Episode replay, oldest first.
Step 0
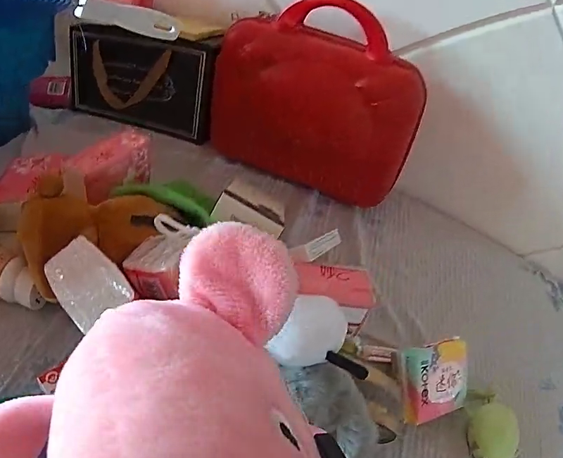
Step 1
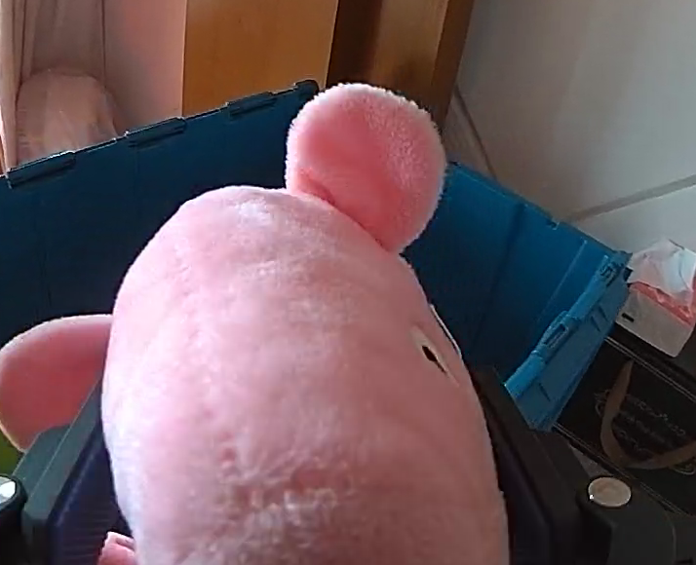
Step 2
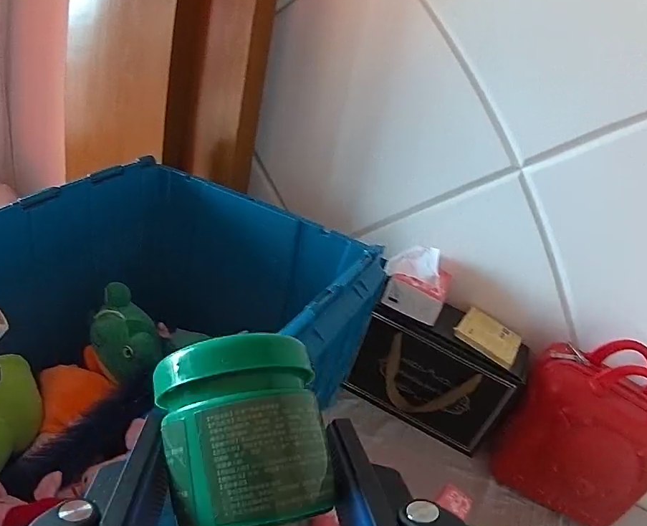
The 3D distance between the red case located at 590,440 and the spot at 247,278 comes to 577 millimetres.
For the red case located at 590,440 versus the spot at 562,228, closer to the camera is the red case located at 590,440.
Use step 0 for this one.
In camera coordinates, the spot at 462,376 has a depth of 417 millimetres.
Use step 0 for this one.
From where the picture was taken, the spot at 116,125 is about 732 millimetres away.
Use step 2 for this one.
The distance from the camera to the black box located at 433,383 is 665 millimetres.
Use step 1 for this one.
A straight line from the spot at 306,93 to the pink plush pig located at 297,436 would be 627 millimetres long.
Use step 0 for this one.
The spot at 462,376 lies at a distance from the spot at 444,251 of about 295 millimetres.
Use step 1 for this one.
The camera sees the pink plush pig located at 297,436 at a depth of 69 millimetres.
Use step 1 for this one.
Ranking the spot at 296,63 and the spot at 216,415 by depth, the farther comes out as the spot at 296,63.
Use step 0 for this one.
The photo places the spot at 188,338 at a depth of 95 millimetres.
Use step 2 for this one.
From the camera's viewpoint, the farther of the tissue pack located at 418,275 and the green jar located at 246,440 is the tissue pack.
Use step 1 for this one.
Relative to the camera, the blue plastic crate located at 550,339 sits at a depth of 393 millimetres.
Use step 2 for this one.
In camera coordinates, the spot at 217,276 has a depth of 673 millimetres.
